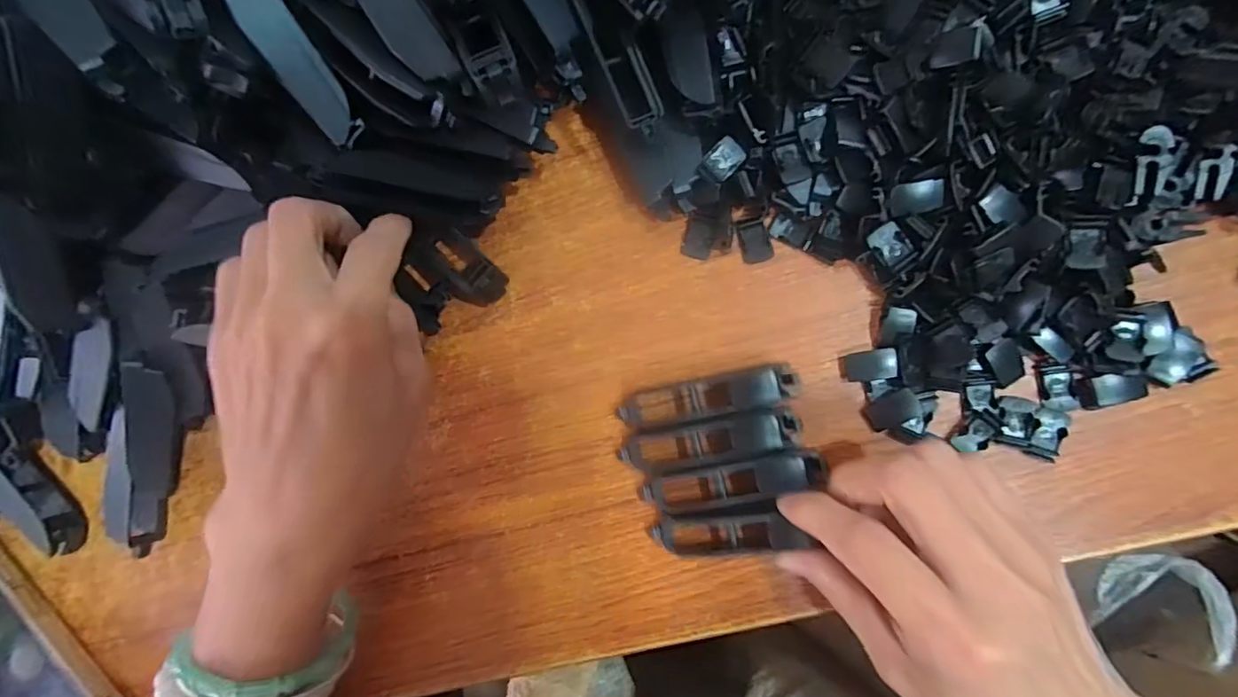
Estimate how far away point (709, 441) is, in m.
0.221
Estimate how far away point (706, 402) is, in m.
0.222
